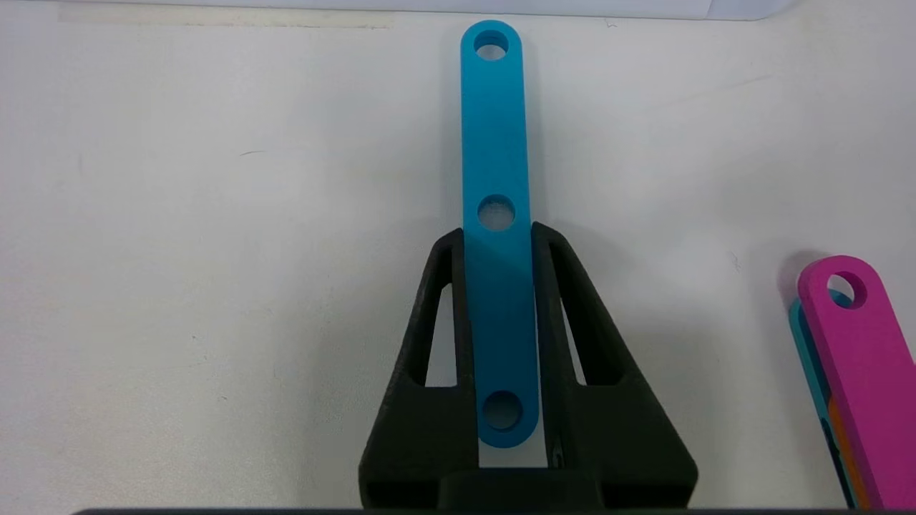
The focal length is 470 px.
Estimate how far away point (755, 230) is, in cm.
13.7
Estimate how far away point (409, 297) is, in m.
0.131
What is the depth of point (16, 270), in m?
0.133
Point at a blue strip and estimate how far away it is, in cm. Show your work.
Position in the image: (496, 142)
Edges: (464, 235), (530, 232)
Size in pixels = √((530 - 464)² + (235 - 232)²) = 66 px
True size ≈ 1.8 cm
Depth = focal length × true size / size in pixels = 470 × 1.8 / 66 = 12.8 cm
